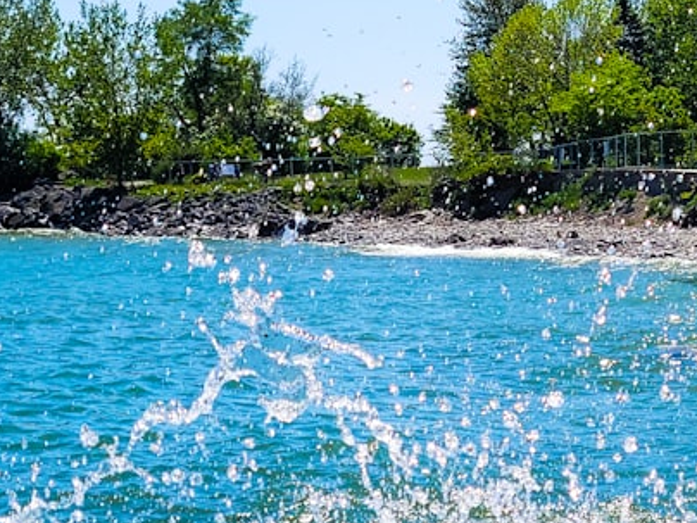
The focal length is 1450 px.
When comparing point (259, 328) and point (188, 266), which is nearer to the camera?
point (259, 328)

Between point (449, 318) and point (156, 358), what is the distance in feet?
27.9

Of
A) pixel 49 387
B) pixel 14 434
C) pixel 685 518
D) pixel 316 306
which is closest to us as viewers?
pixel 685 518

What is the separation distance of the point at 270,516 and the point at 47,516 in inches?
91.1

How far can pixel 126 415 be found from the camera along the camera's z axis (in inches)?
882

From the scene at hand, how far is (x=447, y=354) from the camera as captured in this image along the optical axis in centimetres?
2877

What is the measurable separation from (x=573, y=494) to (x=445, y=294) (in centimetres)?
2708

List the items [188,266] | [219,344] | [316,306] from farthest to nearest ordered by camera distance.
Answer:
[188,266] → [316,306] → [219,344]

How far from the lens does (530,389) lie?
78.6 feet

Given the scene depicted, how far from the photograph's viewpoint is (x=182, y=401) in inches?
929

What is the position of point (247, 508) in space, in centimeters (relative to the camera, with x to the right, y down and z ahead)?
(-103, 258, 1553)

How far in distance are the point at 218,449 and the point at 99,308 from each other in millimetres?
22986

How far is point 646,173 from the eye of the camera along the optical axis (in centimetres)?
6971

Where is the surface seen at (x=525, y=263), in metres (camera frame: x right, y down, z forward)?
(6.70, 0.07, 54.87)

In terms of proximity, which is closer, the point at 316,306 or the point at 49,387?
the point at 49,387

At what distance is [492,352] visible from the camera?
2870cm

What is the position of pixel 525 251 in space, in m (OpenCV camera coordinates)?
(7.45, -0.43, 61.00)

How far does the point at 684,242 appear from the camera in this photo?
2236 inches

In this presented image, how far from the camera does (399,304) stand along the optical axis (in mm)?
39726

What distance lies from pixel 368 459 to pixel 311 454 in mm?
836

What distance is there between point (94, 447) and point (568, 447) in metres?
6.20

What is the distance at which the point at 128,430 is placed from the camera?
68.7ft

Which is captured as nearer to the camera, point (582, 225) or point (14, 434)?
point (14, 434)
